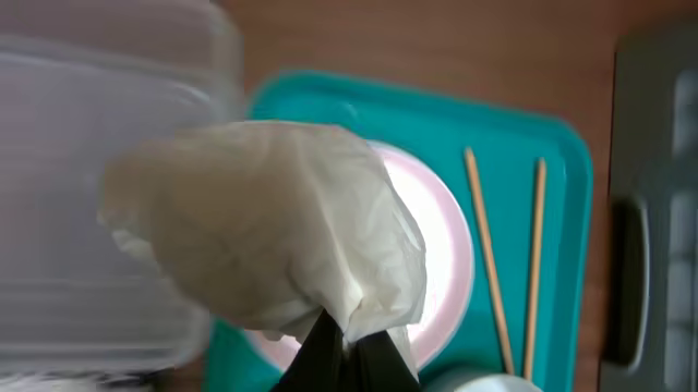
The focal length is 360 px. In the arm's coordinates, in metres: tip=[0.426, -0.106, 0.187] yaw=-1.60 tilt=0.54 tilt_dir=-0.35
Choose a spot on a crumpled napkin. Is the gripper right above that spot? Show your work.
Crumpled napkin: pixel (262, 240)
Spot straight below the gripper: (303, 251)
Gap right in the image ≈ -0.023 m
Gap up in the image ≈ 0.022 m
Image right, in the arm's axes = (cos(yaw), sin(yaw)) = (cos(-1.60), sin(-1.60)) = (-0.029, -1.000)
Image up, in the arm's axes = (-sin(yaw), cos(yaw)) = (1.000, -0.029)
Move = gap right × image right + gap up × image up = -0.023 × (-0.029, -1.000) + 0.022 × (1.000, -0.029) = (0.023, 0.022) m
New position = tip + move = (0.426, -0.106) + (0.023, 0.022) = (0.449, -0.084) m
Length of the move = √(0.023² + 0.022²) = 0.032 m
Lined up (within 0.02 m)? 0.032 ≥ 0.02, so no
